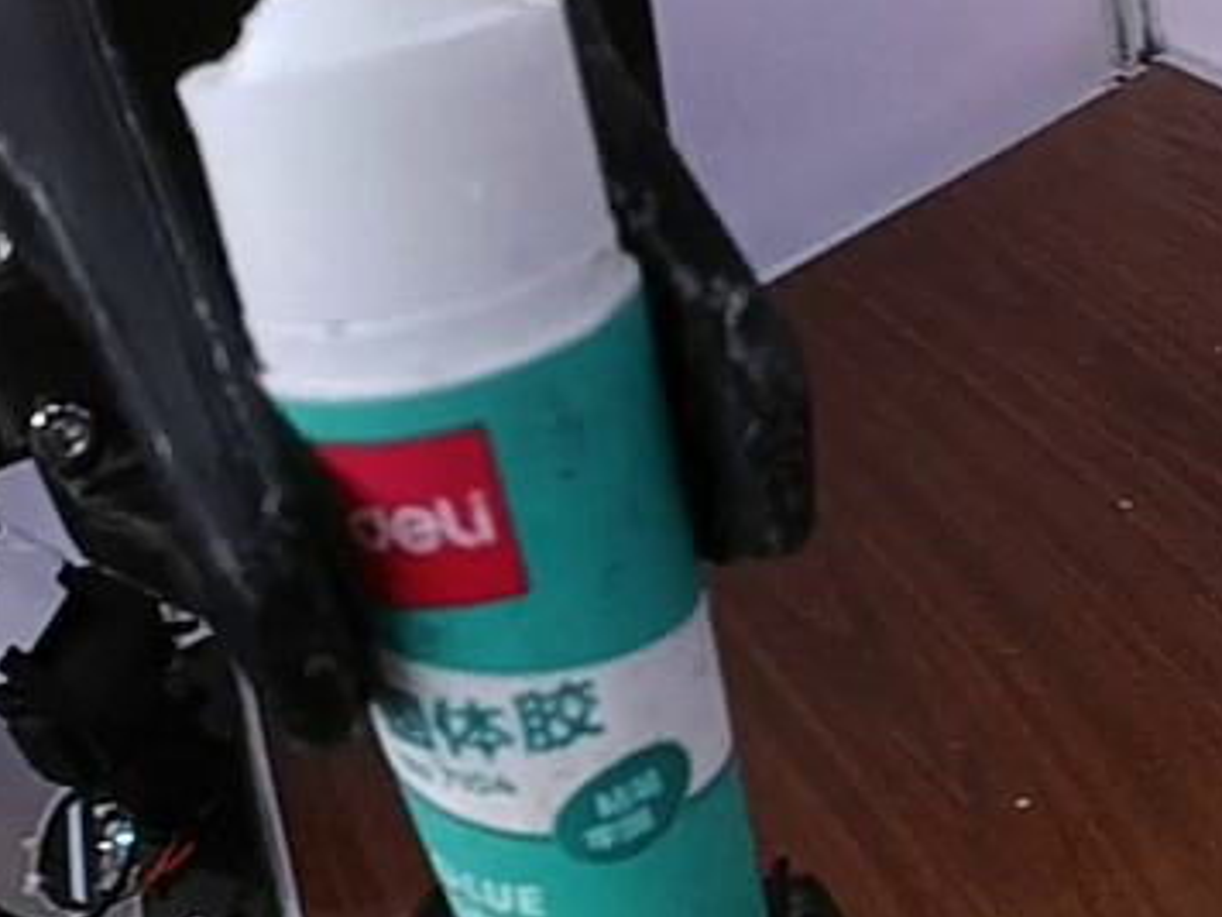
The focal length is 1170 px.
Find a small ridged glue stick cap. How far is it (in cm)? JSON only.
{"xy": [389, 121], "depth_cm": 5.4}
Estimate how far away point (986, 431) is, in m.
0.55
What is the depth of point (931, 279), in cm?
65.4
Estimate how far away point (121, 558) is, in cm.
9.7
